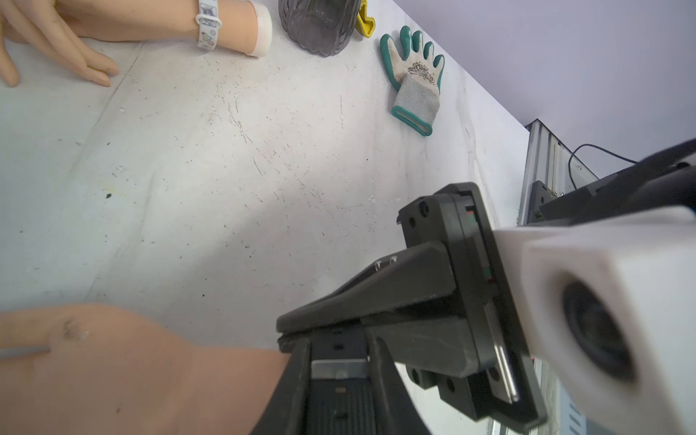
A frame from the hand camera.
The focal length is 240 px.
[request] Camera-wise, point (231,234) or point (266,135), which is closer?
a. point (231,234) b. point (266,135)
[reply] a. point (231,234)
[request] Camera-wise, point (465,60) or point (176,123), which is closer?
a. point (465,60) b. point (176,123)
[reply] b. point (176,123)
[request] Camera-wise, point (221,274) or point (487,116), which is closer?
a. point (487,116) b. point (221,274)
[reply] b. point (221,274)
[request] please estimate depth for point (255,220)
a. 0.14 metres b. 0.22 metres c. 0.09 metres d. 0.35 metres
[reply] b. 0.22 metres
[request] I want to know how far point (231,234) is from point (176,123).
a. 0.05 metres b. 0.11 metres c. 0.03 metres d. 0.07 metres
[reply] b. 0.11 metres
